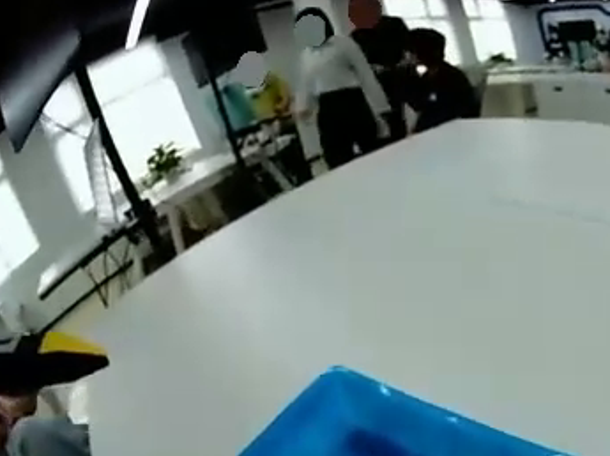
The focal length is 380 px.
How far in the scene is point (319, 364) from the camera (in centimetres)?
29.2

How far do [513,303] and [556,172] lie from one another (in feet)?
1.157

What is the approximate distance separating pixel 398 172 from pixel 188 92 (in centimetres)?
393.4

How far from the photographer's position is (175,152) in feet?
10.588

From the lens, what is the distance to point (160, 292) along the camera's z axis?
1.995 ft

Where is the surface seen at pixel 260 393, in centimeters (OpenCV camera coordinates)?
(-4.0, 13.3, 28.6)

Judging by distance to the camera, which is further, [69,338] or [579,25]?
[579,25]

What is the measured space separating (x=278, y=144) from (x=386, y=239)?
1931 millimetres

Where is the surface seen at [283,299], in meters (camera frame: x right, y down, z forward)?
(-0.024, 0.079, 0.413)

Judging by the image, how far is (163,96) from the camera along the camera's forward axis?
3889 mm

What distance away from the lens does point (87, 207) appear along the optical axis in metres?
3.616

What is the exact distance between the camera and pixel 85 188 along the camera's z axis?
3579mm

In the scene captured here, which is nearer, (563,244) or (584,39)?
(563,244)

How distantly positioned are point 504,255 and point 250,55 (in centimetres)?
174.4

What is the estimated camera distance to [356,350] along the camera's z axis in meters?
0.290

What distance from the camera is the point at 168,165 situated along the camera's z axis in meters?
3.123

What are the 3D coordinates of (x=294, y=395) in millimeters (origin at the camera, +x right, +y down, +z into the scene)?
(-11, 128, 270)

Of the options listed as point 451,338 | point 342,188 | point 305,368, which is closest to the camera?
point 451,338

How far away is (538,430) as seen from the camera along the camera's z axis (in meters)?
0.160

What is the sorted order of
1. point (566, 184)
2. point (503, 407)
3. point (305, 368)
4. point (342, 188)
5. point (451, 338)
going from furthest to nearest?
point (342, 188)
point (566, 184)
point (305, 368)
point (451, 338)
point (503, 407)

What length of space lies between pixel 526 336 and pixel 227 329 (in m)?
0.305

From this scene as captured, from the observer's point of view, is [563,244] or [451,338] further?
[563,244]

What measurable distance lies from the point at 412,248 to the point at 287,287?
0.501 ft
